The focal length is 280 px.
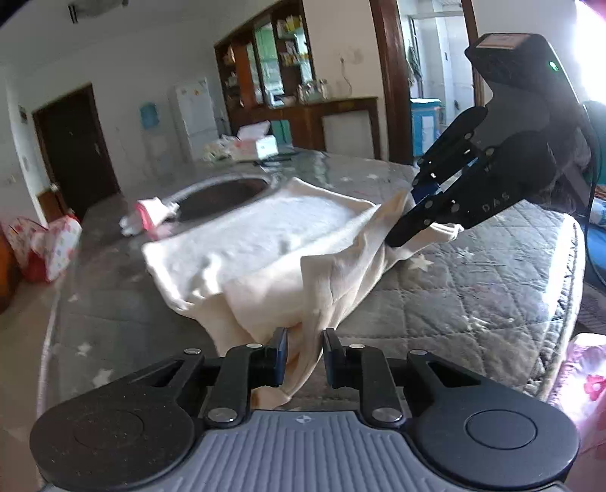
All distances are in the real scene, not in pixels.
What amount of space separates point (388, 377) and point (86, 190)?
4.806 metres

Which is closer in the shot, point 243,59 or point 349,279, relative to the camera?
point 349,279

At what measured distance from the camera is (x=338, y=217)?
361mm

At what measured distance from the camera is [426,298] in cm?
22.3

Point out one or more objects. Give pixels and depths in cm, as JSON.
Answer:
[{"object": "grey star-patterned table cover", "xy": [473, 295], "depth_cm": 21.3}, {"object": "cream garment", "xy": [264, 235], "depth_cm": 34.7}]

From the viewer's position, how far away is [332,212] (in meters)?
0.378

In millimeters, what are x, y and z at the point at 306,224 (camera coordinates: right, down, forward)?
(1, -53, 356)

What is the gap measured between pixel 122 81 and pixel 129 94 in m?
0.265

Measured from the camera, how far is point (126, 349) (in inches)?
8.61

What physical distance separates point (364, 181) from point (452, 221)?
333mm

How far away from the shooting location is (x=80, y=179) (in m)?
3.134

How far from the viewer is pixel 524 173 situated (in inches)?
5.11

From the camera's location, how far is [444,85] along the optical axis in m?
3.026

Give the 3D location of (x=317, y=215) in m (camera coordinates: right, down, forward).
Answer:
(0.017, -0.068, 0.375)

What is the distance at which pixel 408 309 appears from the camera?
0.215 m

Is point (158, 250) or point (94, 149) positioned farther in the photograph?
point (94, 149)

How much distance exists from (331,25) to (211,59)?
2686 millimetres

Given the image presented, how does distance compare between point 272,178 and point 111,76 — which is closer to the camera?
point 272,178
